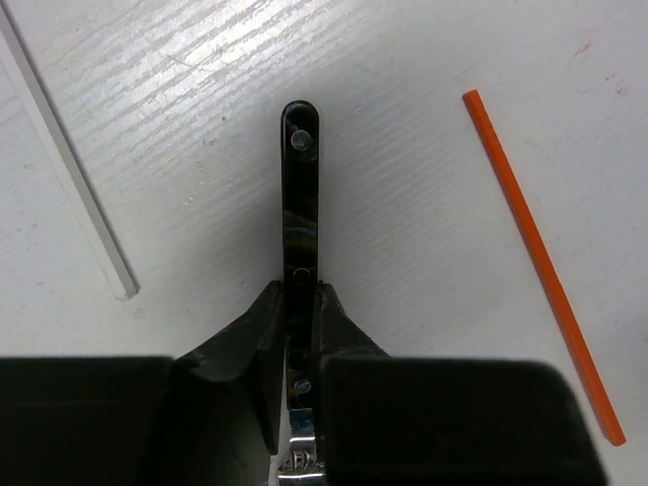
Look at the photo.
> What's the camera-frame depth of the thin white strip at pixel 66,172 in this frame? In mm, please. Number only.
128
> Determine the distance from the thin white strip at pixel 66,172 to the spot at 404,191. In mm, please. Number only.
114
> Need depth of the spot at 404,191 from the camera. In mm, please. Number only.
142
